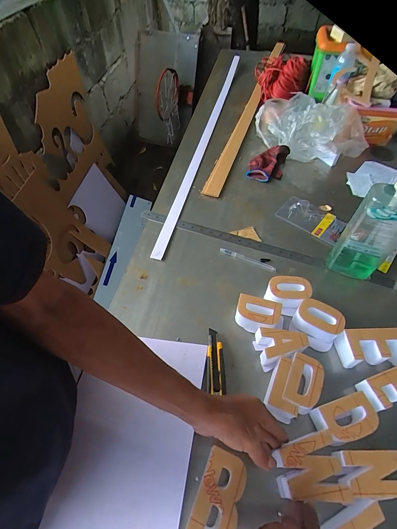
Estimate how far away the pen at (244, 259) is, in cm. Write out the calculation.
Edges: (219, 249), (276, 270)
Actual size across the line of sight ~ 14.3 cm
Size in pixels = sqrt((276 - 219)**2 + (270 - 249)**2) = 61 px
Focal length ~ 280 px
Distance from the camera = focal length * actual size / size in pixels = 280 * 14.3 / 61 = 65.6 cm
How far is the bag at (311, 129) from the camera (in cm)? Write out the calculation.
Edges: (255, 116), (368, 143)
Actual size across the line of sight ~ 37.2 cm
Size in pixels = sqrt((368 - 255)**2 + (143 - 116)**2) = 116 px
Distance from the camera = focal length * actual size / size in pixels = 280 * 37.2 / 116 = 89.8 cm
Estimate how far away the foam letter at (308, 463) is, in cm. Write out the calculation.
Edges: (315, 432), (342, 504)
Actual size across the line of sight ~ 11.3 cm
Size in pixels = sqrt((342 - 315)**2 + (504 - 432)**2) = 77 px
Distance from the camera = focal length * actual size / size in pixels = 280 * 11.3 / 77 = 41.1 cm
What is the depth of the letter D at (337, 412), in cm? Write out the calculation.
Edges: (317, 430), (374, 408)
Actual size across the line of sight ~ 9.7 cm
Size in pixels = sqrt((374 - 317)**2 + (430 - 408)**2) = 61 px
Distance from the camera = focal length * actual size / size in pixels = 280 * 9.7 / 61 = 44.5 cm
